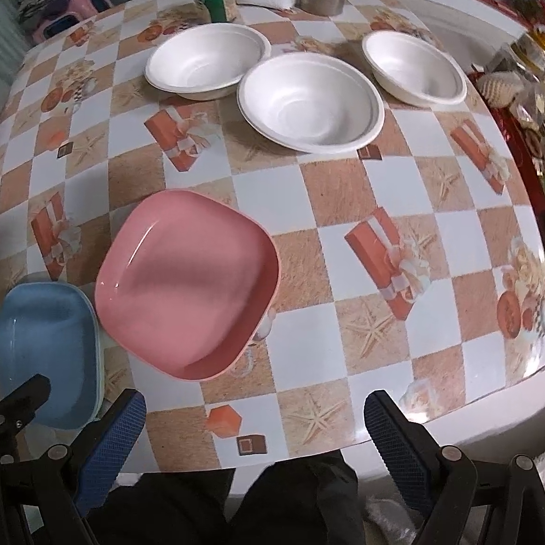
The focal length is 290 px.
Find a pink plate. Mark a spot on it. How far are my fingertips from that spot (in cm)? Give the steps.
Where the fingertips would meet: at (256, 391), depth ≈ 12.9 cm
Pink plate: at (189, 273), depth ≈ 24.1 cm
Forward = object depth - fingertip depth = 24.1 - 12.9 = 11.2 cm
Right of the fingertips ≈ -5.6 cm
Down from the fingertips ≈ -6.9 cm
Distance = √(forward² + right² + down²) = √(11.2² + (-5.6)² + (-6.9)²) = 14.3 cm
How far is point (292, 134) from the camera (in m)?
0.238
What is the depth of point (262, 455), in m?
0.234
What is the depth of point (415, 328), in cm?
23.0
